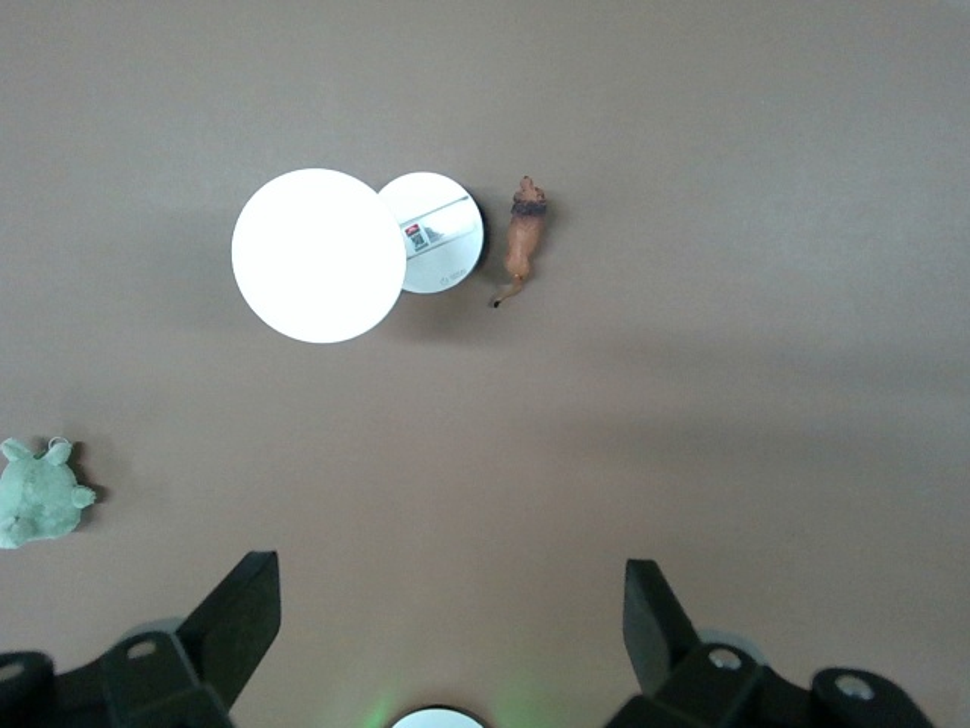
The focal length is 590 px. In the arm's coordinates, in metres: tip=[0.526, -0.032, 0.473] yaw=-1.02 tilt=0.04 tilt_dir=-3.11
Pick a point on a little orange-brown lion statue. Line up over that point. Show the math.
Little orange-brown lion statue: pixel (526, 223)
Where the gripper would land: (490, 372)
Offset right in the image ≈ 0.037 m
Offset up in the image ≈ 0.148 m
Image right, in the arm's axes = (cos(yaw), sin(yaw)) = (cos(-1.02), sin(-1.02)) = (0.523, -0.852)
Image up, in the arm's axes = (-sin(yaw), cos(yaw)) = (0.852, 0.523)
Move = offset right × image right + offset up × image up = 0.037 × (0.523, -0.852) + 0.148 × (0.852, 0.523) = (0.145, 0.046) m
Goal = tip + move = (0.526, -0.032) + (0.145, 0.046) = (0.671, 0.014) m
Distance to move = √(0.145² + 0.046²) = 0.152 m
Lined up before moving (within 0.02 m)? 0.152 ≥ 0.02, so no
